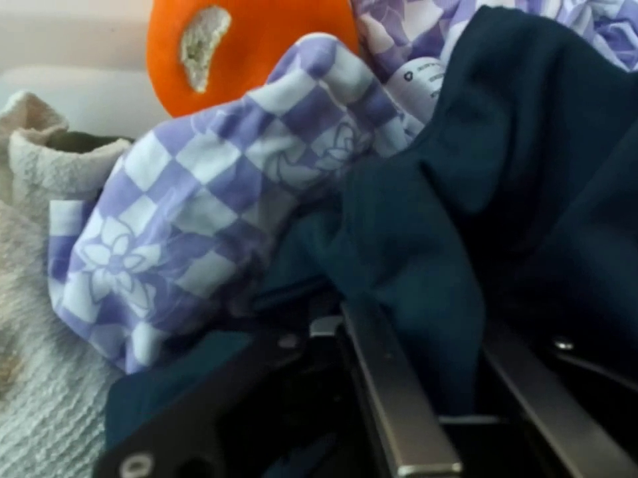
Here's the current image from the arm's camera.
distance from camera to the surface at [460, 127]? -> That's 13.1 cm.
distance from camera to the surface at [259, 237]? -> That's 15.3 cm.
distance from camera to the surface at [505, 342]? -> That's 10.5 cm.
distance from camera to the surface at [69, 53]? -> That's 20.5 cm.
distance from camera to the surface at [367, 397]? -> That's 9.0 cm.
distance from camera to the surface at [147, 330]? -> That's 15.2 cm.
